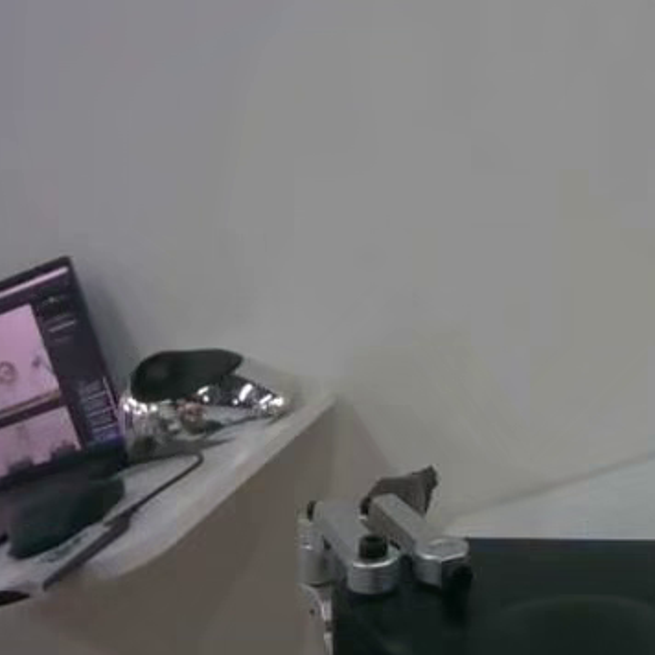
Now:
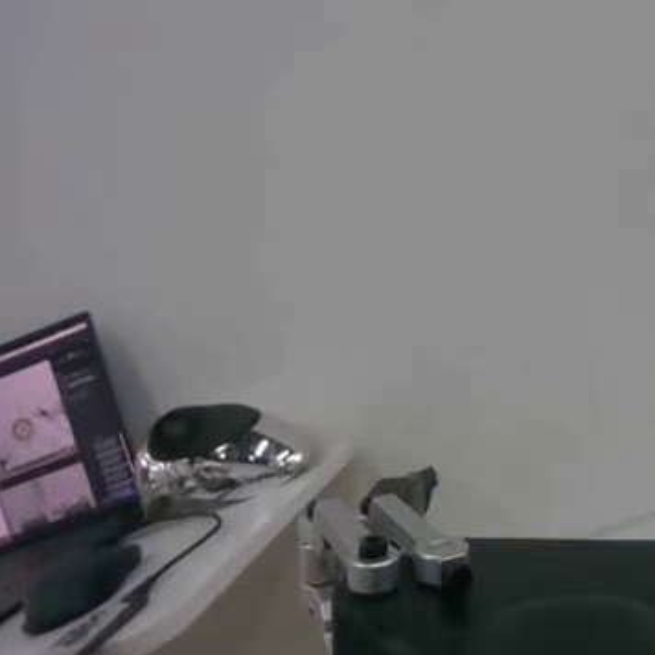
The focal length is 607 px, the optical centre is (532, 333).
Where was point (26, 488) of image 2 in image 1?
[11, 431]
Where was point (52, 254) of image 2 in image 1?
[30, 197]
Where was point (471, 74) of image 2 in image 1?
[454, 19]
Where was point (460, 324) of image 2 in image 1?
[441, 273]
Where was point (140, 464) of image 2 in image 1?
[124, 408]
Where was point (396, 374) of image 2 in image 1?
[377, 322]
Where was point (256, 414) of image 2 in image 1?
[238, 359]
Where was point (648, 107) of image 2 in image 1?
[630, 56]
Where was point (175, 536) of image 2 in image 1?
[158, 472]
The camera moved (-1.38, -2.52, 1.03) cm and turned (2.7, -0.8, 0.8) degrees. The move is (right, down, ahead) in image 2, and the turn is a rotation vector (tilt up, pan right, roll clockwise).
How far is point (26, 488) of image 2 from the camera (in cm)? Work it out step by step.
In image 1: (11, 431)
Lens distortion: too large to triangulate
Estimated depth ~ 74.5 cm
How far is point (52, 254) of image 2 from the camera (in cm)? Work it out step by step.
In image 1: (30, 197)
Lens distortion: too large to triangulate
Estimated depth ~ 72.6 cm
